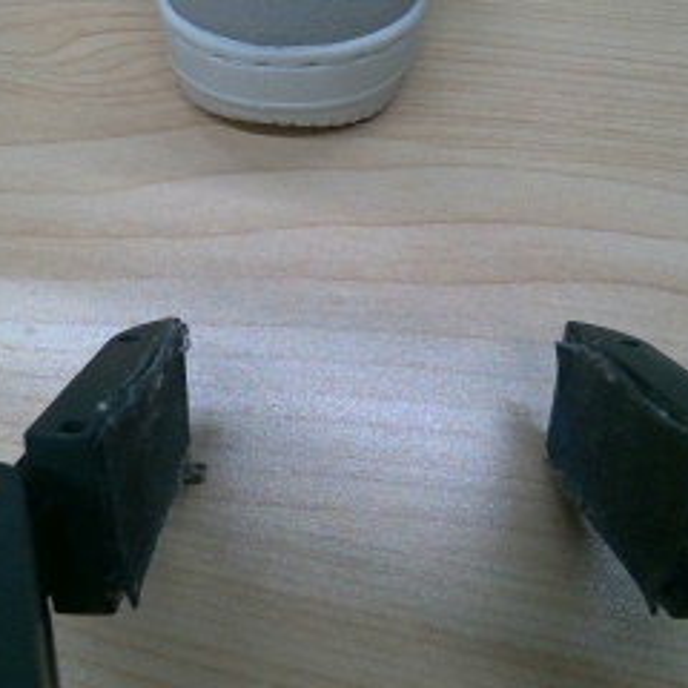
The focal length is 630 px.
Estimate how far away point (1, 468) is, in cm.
6.1
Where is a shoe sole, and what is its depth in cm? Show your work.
Position in the image: (328, 84)
Edge pixels: (173, 63), (408, 63)
Size in pixels = 408 - 173 = 235 px
Physical size ≈ 5.1 cm
Depth = focal length · physical size / size in pixels = 630 · 5.1 / 235 = 13.7 cm
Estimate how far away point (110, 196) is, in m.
0.13
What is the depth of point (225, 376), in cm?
11.3
